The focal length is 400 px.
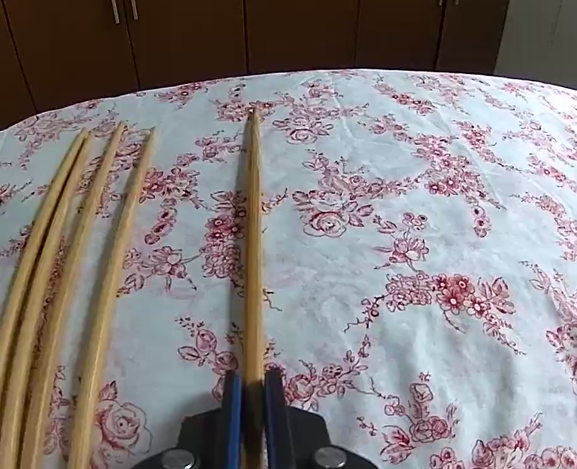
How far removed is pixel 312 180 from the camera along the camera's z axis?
20.4 centimetres

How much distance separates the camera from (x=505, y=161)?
9.28 inches

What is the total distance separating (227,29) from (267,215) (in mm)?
1193

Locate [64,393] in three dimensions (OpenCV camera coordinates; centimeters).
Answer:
(-7.8, 5.4, 11.4)

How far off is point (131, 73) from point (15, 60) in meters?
0.395

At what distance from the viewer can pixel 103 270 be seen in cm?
15.6

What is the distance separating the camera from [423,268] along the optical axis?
0.541 ft

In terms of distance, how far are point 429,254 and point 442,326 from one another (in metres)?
0.039

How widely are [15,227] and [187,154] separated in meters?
0.104

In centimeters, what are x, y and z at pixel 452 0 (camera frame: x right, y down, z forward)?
(65.3, -93.0, 126.3)

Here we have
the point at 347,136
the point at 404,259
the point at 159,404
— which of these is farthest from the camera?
the point at 347,136

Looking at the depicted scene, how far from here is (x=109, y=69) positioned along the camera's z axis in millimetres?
1110

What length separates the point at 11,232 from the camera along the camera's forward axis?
17.2 centimetres

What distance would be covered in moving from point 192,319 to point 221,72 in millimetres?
1284

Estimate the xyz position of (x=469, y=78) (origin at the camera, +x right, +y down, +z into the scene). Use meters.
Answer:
(0.183, -0.161, 0.349)

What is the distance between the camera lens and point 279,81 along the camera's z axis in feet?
0.959

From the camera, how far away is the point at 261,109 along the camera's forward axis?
0.844ft

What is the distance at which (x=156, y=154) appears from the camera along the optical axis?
21.8 cm

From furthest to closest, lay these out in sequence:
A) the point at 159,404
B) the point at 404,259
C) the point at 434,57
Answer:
the point at 434,57
the point at 404,259
the point at 159,404

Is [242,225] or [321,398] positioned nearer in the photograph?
[321,398]

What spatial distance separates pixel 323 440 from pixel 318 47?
1.414 metres

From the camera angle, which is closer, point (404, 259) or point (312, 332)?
point (312, 332)

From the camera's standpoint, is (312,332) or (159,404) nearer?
(159,404)
